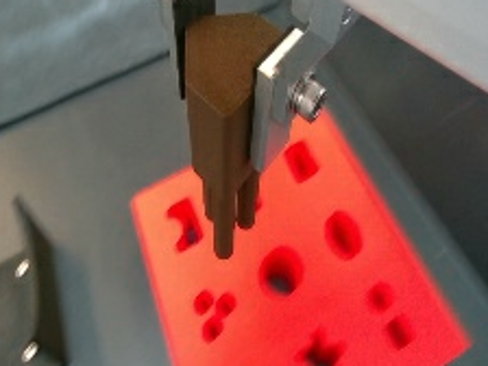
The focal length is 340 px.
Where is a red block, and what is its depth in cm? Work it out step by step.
Position in the image: (323, 314)
Edge pixels: (173, 356), (395, 223)
Apparent size = √((395 - 173)² + (356 - 223)²) = 259 px
True size ≈ 23.0 cm
Depth = focal length · true size / apparent size = 340 · 23.0 / 259 = 30.2 cm
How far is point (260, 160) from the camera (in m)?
0.139
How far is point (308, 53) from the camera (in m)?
0.117
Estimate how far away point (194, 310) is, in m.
0.307
